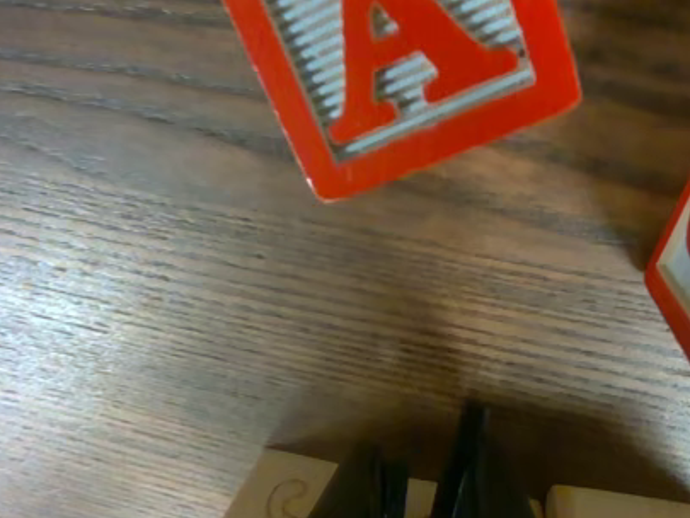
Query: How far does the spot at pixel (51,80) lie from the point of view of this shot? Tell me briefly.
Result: Approximately 10.3 centimetres.
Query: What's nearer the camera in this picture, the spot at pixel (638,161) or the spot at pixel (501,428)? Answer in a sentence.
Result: The closer one is the spot at pixel (638,161).
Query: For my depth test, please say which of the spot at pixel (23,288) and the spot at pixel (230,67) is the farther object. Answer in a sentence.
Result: The farther one is the spot at pixel (23,288).
